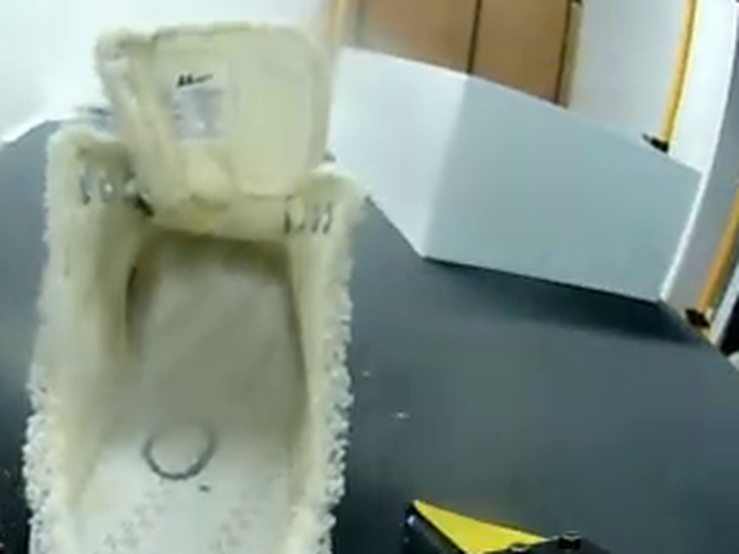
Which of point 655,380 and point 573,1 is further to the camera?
point 573,1

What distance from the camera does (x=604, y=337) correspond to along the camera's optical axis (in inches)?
15.03

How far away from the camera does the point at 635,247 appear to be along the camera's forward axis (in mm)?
473

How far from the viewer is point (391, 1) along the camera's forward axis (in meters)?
1.347

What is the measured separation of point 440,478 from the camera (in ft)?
0.660

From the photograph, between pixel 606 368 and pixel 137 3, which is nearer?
pixel 606 368

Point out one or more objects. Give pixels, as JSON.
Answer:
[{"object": "tongue", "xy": [209, 111]}, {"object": "shoe", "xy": [173, 460]}]

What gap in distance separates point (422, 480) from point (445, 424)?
41 millimetres

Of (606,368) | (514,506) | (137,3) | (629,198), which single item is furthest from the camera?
(137,3)

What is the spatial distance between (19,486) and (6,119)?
60.95 inches

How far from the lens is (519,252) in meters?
0.441

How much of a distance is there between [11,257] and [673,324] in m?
0.543

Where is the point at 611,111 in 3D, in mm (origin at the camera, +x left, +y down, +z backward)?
(-840, -546, -1640)

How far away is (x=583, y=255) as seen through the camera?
1.508 feet

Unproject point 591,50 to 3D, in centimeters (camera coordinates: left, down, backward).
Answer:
(-76.7, -72.7, -157.1)

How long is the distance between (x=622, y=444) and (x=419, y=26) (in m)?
1.370

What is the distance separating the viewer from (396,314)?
1.048 ft

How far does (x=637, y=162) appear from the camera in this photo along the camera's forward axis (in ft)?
1.419
